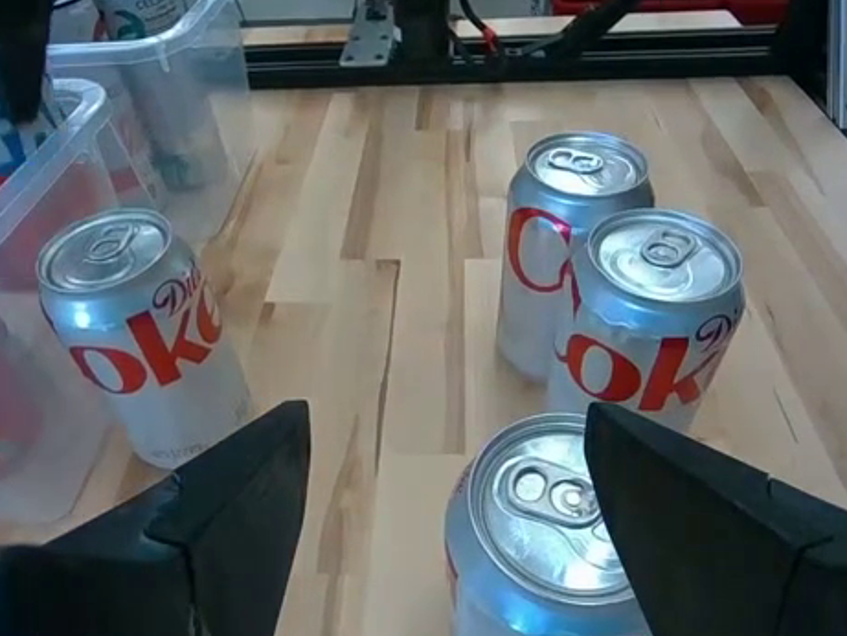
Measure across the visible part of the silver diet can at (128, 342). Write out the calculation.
True size: about 6.2 cm
Edge pixels: (81, 371), (212, 292)
Size in pixels = sqrt((212 - 81)^2 + (371 - 292)^2) = 153 px
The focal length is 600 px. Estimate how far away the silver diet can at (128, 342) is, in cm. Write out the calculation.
Depth = focal length * true size / size in pixels = 600 * 6.2 / 153 = 24.3 cm
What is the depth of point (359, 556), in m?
0.264
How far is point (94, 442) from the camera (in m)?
0.314
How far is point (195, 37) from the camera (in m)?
0.351
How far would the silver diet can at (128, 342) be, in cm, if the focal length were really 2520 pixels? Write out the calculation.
Depth = focal length * true size / size in pixels = 2520 * 6.2 / 153 = 102.1 cm
